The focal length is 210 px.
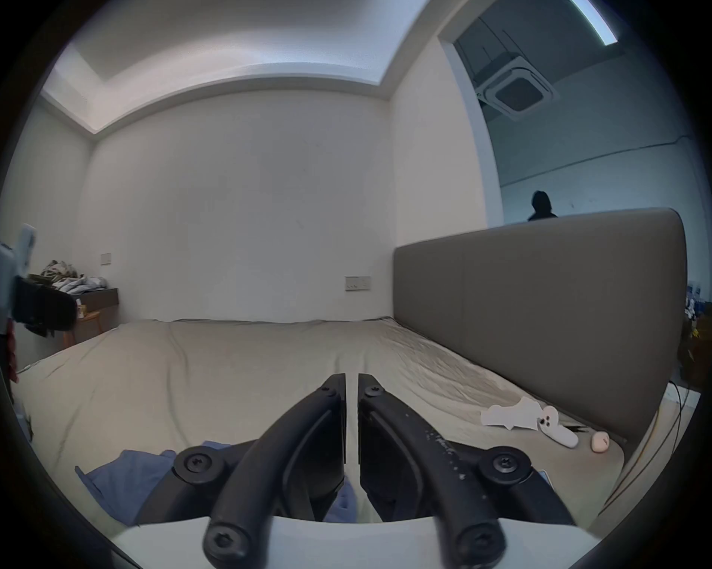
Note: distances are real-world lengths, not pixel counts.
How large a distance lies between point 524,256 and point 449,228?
18.87 inches

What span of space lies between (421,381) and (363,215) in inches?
45.04

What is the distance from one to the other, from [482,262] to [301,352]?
79.6cm

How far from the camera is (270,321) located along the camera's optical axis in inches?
52.52

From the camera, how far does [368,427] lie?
7.6cm

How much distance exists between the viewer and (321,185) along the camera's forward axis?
1340 mm

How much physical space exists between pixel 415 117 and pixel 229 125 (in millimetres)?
1359

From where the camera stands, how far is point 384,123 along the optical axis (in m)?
1.406

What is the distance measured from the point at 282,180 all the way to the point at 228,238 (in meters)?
0.531

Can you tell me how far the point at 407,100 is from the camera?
1.110 meters

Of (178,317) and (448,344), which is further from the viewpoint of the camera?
(178,317)

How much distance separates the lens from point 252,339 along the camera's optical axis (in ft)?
3.208

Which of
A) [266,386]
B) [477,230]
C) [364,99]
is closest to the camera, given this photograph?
[266,386]

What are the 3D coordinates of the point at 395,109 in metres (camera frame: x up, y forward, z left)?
(1.400, 1.301, -0.319)

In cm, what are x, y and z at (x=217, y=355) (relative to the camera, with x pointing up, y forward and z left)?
(-30.0, 73.8, 58.0)

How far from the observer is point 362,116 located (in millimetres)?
1360

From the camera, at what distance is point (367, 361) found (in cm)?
78.7

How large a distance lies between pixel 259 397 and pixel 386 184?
150.0 centimetres

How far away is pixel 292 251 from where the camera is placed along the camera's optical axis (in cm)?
133.6

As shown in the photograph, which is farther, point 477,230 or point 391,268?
point 391,268

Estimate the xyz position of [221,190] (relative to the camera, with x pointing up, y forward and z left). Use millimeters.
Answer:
(650, 1174, 926)

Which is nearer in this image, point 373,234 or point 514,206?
point 373,234

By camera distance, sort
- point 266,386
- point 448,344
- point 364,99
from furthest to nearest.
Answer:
point 364,99
point 448,344
point 266,386
